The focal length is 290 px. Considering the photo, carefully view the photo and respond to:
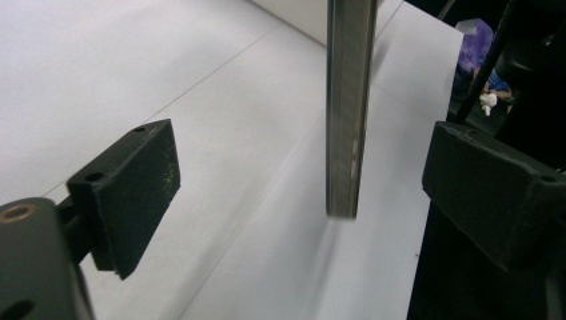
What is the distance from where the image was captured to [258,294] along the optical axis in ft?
0.50

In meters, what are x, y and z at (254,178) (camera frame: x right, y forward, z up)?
(-0.019, 0.190, -0.012)

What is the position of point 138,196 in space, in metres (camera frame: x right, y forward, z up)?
(-0.038, 0.076, -0.010)

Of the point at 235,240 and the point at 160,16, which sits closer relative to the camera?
the point at 235,240

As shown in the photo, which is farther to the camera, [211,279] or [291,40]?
[291,40]

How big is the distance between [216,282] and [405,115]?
229 mm

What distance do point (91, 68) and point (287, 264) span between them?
0.19m

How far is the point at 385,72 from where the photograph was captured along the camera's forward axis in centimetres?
31.6

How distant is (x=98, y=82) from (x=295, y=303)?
191 mm

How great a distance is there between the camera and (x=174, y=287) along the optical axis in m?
0.14

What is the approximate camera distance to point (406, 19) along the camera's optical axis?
16.64 inches

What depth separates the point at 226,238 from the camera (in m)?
0.16

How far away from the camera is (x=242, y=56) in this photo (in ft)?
0.85

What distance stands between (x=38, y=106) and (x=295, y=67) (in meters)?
0.20

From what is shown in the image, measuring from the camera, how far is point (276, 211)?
18.1 cm

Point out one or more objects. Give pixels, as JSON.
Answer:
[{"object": "case", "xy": [346, 134]}]

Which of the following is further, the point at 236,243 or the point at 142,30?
the point at 142,30

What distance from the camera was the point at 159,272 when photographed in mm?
143
